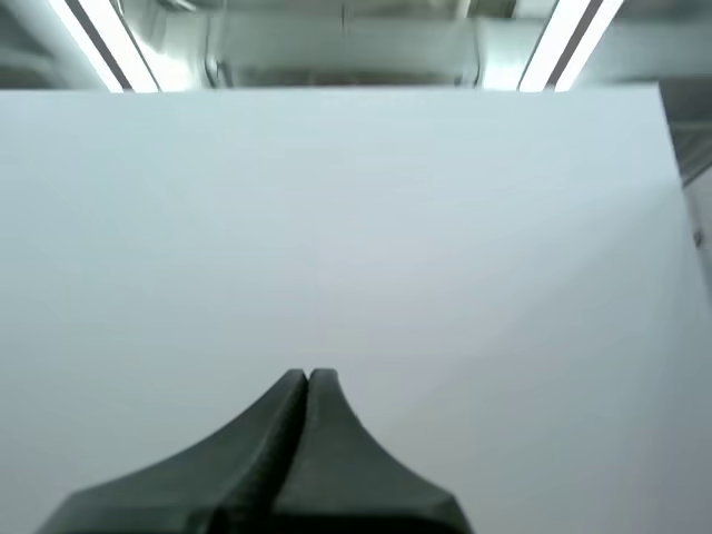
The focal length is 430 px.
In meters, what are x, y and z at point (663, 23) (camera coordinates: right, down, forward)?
(1.343, -1.091, 1.884)

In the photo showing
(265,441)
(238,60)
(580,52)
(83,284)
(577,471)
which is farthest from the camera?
(238,60)

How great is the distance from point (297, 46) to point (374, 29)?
35.7 centimetres

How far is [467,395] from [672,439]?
22.2 cm

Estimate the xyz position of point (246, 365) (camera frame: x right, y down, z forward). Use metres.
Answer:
(-0.126, 0.106, 0.484)

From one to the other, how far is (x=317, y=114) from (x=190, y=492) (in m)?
0.579

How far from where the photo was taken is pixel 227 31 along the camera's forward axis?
6.373ft

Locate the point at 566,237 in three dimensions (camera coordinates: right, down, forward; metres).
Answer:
(0.255, -0.042, 0.525)

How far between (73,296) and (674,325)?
70.6cm

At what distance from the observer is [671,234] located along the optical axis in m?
0.526

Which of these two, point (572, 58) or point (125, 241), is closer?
point (125, 241)

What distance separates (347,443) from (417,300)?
438 mm

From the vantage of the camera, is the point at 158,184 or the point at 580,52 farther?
the point at 580,52

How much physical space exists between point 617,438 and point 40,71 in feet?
8.393

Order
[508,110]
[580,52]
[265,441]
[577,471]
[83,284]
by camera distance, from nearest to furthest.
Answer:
[265,441] < [577,471] < [83,284] < [508,110] < [580,52]

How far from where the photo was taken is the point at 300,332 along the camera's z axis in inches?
19.45

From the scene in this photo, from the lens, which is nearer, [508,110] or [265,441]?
[265,441]

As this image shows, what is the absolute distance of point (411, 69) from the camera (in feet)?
6.266

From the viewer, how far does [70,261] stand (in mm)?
523

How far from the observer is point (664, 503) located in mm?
438

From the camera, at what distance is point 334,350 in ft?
1.599

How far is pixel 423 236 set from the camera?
53.1 cm

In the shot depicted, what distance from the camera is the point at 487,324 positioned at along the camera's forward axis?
497mm
